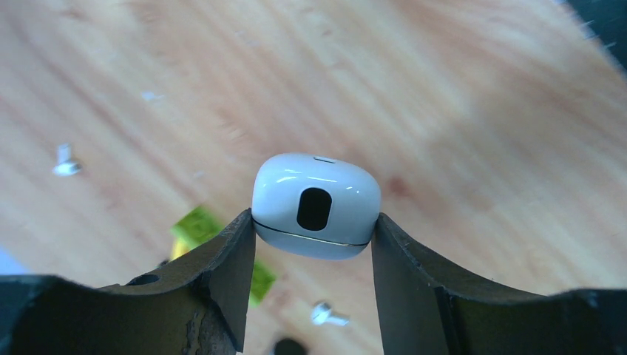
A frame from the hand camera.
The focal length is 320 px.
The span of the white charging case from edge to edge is 5.0 centimeters.
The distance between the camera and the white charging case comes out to 12.2 centimeters.
